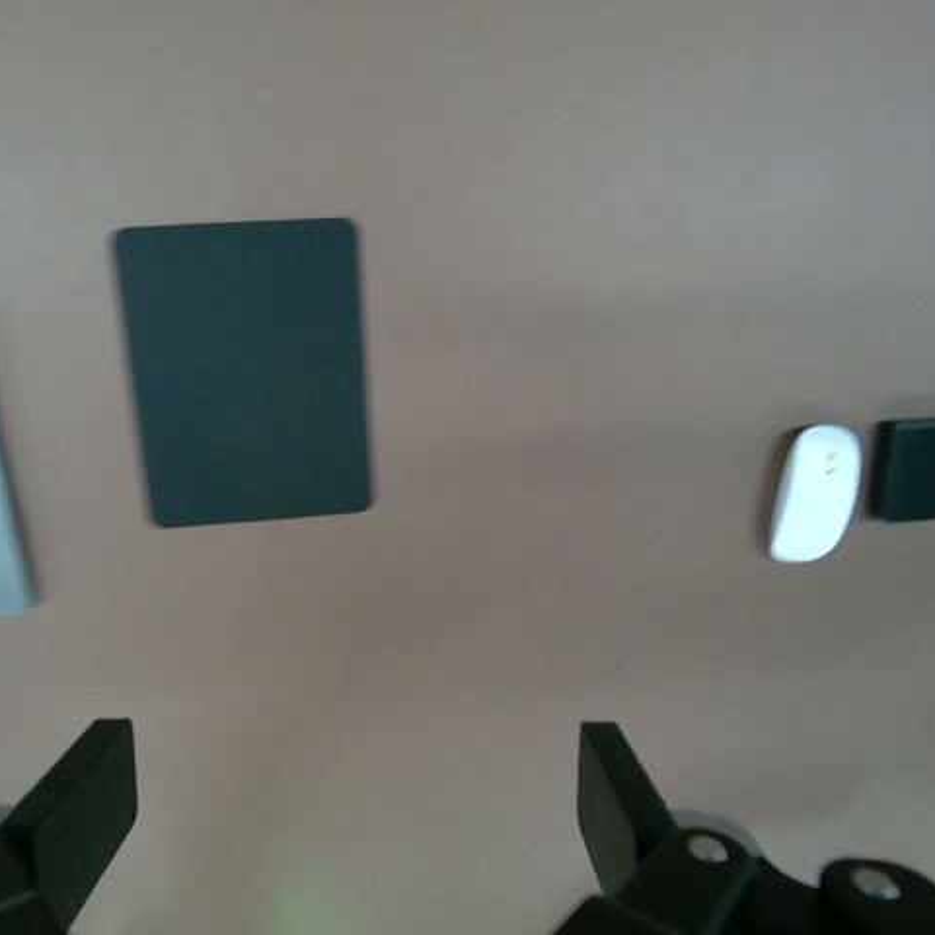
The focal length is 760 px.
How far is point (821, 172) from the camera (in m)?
0.54
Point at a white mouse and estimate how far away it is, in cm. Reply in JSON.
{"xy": [819, 487], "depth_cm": 58.5}
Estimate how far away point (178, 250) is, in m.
0.50
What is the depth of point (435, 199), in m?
0.51
